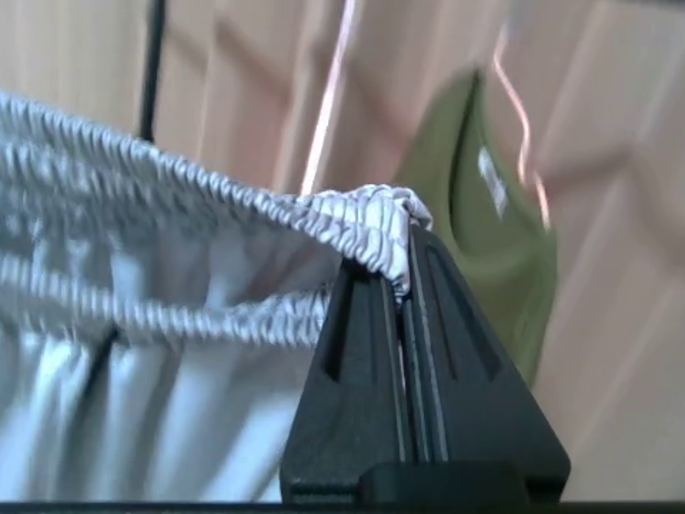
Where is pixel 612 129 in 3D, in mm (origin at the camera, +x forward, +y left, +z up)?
(479, -288, 136)

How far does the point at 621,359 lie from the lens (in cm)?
55.4

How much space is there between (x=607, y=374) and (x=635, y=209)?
21.4 centimetres

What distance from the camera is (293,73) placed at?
633 millimetres

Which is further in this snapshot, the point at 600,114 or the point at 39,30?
the point at 39,30

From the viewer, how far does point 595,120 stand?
1.585ft

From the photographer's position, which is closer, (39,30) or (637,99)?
(637,99)

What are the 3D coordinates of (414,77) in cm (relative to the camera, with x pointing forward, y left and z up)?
(55.2, -8.7, 21.5)

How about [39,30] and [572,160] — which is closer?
[572,160]

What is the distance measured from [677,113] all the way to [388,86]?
31.0 centimetres

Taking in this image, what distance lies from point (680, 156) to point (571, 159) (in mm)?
103

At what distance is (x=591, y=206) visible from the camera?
1.682 ft

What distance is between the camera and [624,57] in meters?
0.457

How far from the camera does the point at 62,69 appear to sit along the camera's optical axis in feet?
2.557

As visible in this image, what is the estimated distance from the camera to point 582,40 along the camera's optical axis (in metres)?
0.464

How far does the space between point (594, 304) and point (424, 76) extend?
343 millimetres

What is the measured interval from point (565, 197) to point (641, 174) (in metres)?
0.078

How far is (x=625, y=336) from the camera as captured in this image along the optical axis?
0.543 m

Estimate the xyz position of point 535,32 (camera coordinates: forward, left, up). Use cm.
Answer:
(47.6, -20.3, 23.6)

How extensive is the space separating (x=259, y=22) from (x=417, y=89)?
8.69 inches

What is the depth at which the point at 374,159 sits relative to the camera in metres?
0.607
